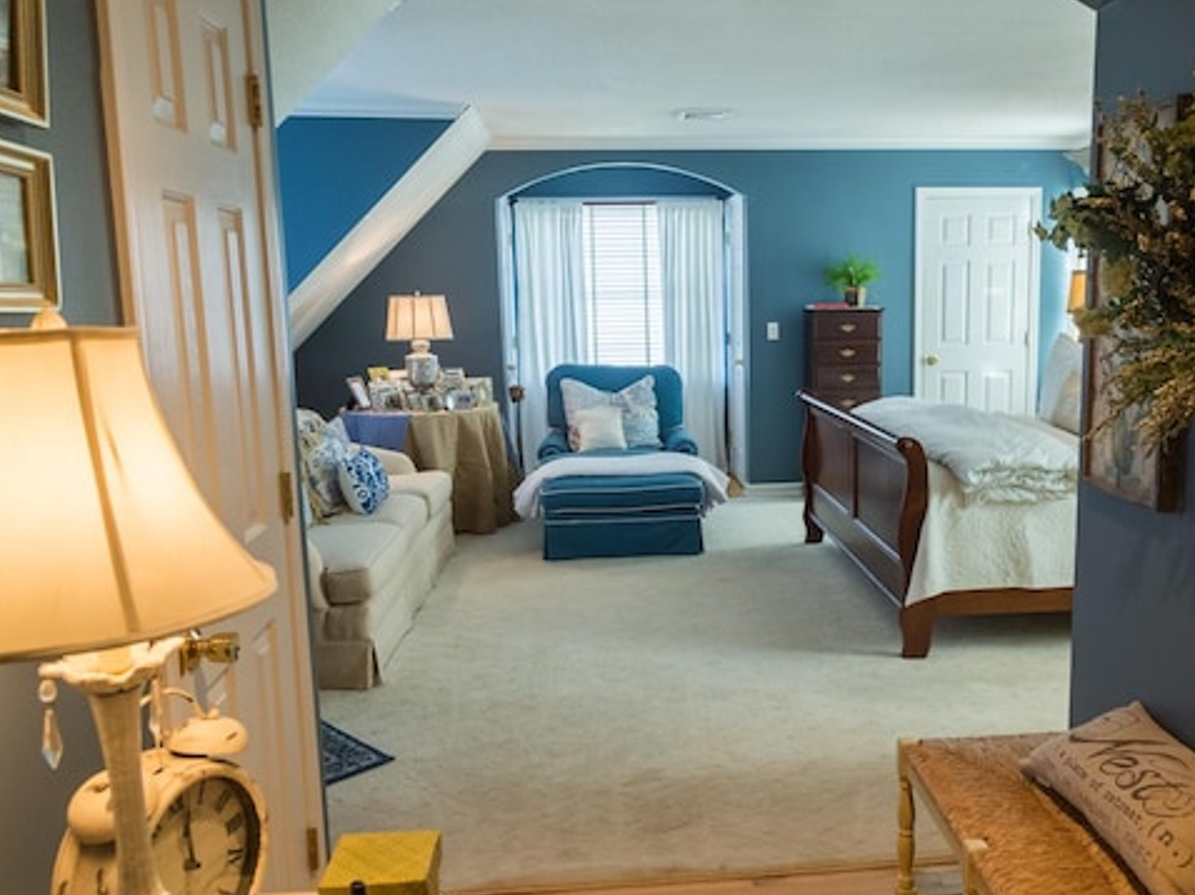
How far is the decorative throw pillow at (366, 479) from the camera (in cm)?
448.8
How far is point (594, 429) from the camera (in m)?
6.25
